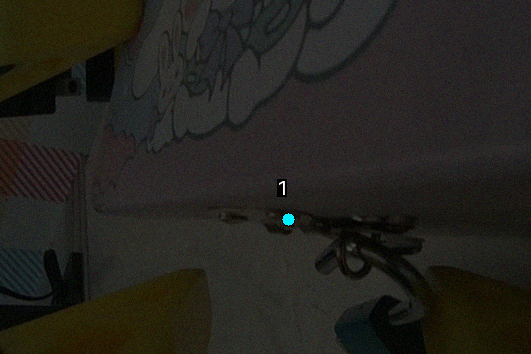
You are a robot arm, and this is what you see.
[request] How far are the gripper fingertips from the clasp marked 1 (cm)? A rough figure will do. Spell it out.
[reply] Three centimetres
